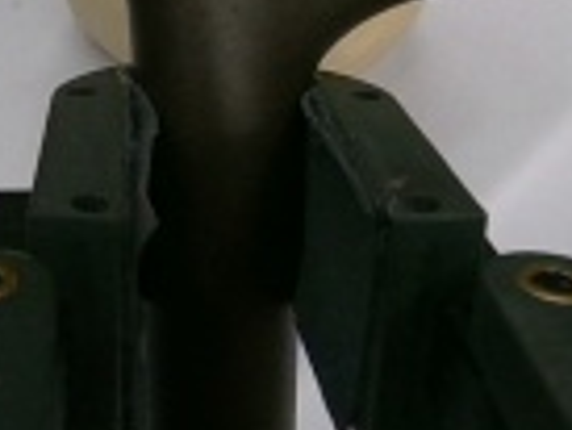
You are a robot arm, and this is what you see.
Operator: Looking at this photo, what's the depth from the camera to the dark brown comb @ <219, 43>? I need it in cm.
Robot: 9.8
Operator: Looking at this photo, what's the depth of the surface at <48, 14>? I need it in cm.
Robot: 25.8
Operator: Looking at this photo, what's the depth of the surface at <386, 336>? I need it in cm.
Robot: 8.3
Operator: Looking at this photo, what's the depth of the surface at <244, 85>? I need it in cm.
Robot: 9.9
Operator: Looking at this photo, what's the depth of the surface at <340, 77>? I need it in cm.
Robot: 11.1
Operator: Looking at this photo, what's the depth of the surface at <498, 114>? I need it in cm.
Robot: 25.6
